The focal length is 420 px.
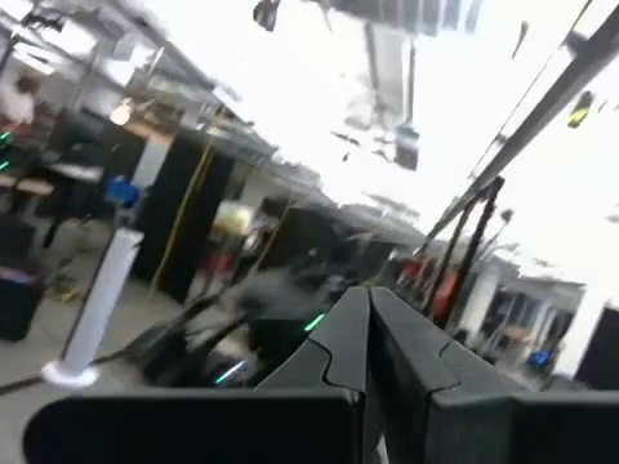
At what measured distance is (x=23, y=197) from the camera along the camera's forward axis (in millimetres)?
3466

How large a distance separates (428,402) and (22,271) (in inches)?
125.30

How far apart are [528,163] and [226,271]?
3.431m

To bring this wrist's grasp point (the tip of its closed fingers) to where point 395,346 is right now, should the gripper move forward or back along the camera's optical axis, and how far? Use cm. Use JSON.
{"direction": "back", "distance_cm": 3.4}

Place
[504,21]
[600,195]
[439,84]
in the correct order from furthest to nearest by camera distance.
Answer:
[600,195] > [439,84] > [504,21]

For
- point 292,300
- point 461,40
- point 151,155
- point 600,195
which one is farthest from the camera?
point 151,155

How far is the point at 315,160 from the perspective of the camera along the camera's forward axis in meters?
5.117

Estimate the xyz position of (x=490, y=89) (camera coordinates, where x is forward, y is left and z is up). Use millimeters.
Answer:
(3404, -1514, 1190)

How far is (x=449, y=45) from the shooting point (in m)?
2.384

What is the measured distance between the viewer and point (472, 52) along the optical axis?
92.70 inches

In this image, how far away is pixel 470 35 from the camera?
2.244m

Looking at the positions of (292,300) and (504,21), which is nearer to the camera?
(292,300)

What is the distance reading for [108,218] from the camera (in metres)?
4.520

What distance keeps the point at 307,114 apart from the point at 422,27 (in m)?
2.604

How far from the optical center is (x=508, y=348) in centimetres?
412.4

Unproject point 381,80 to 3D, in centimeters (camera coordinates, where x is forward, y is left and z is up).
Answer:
(388.3, -67.3, 141.7)

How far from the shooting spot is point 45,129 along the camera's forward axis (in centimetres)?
400.3

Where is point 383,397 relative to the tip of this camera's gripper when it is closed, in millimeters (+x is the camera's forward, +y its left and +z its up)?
(-25, 1, -14)

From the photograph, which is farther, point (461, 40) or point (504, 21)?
point (461, 40)

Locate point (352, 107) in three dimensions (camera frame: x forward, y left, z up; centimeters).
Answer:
(438.4, -45.9, 130.7)

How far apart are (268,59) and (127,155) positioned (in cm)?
186.1

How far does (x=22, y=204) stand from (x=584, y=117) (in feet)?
14.894

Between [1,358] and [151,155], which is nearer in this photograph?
[1,358]

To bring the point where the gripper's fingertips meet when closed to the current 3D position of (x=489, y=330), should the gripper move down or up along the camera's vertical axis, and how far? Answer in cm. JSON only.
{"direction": "down", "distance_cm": 100.2}

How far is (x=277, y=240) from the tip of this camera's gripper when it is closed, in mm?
4993

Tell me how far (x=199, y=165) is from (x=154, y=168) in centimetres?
56.1

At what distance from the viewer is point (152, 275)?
435.4 cm
